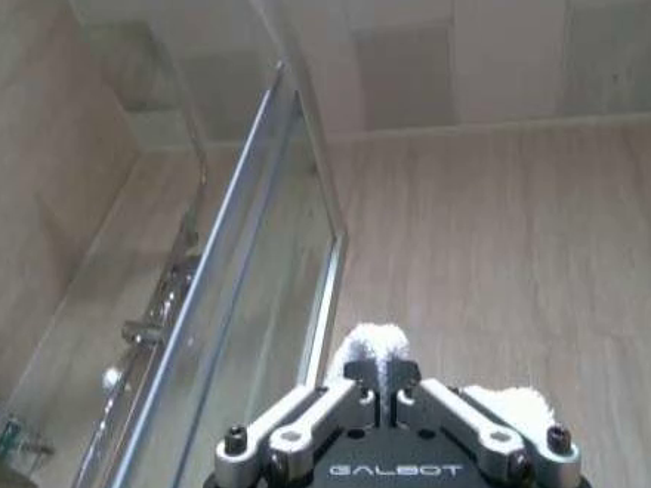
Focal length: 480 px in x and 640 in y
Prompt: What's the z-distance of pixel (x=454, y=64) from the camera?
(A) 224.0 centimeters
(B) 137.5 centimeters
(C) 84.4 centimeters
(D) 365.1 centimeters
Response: B

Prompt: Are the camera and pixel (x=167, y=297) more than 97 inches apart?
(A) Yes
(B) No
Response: B

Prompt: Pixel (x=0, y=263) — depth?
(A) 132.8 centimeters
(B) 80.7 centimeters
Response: A

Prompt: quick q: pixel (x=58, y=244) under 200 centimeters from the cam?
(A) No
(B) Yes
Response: B

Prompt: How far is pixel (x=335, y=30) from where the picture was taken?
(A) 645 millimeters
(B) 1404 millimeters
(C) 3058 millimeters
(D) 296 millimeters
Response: B

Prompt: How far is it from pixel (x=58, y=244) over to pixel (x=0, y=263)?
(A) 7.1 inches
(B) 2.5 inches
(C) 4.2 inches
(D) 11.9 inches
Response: A

